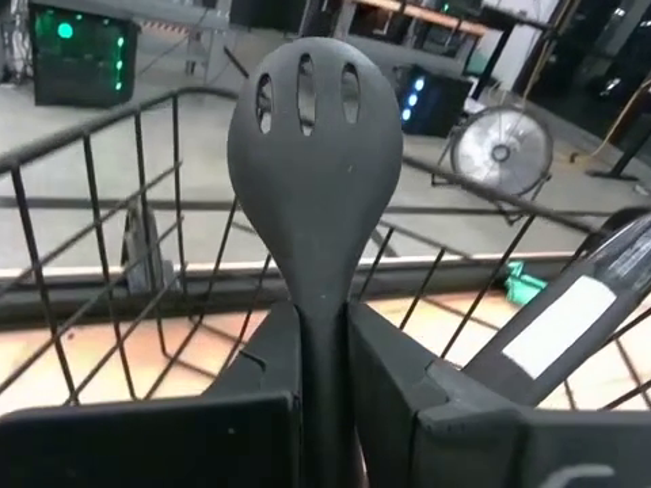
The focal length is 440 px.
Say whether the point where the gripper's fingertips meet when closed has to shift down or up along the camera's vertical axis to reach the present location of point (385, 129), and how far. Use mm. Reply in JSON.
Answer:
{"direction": "up", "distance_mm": 47}

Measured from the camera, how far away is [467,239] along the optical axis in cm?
235.6

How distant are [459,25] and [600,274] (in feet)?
12.147

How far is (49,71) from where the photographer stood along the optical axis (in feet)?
7.071

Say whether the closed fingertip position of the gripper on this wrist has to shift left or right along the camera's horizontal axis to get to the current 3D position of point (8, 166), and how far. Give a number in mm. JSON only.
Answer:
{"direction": "left", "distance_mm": 84}

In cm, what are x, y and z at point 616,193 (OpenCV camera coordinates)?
(235.6, -41.3, 371.5)

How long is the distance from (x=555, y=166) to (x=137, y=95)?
10.851 feet

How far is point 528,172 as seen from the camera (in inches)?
103.76

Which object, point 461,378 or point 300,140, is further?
point 300,140

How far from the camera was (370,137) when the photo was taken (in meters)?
0.103

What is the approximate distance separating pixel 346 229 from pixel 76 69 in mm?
2647

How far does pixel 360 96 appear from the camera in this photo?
10.2 cm

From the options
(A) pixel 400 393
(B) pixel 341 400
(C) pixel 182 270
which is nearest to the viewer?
(A) pixel 400 393

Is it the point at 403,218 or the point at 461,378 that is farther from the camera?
the point at 403,218

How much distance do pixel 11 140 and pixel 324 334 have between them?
2322 mm

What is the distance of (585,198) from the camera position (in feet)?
11.029

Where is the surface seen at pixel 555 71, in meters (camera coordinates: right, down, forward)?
(2.402, -1.815, 4.765)

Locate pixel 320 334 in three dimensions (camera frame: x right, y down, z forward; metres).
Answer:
(-0.001, 0.018, 0.085)

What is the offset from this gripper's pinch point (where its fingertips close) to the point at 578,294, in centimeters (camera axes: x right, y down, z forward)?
(7.7, -0.4, 3.4)

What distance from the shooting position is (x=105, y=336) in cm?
21.3

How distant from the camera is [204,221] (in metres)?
1.797

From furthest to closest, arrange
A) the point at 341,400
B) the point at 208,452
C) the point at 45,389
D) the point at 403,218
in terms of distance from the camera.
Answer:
the point at 403,218 > the point at 45,389 > the point at 341,400 > the point at 208,452

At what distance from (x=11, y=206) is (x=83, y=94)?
3.403 feet

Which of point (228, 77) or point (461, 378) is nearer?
point (461, 378)

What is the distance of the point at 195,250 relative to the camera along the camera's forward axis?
163.7 cm

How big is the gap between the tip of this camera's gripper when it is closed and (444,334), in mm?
212
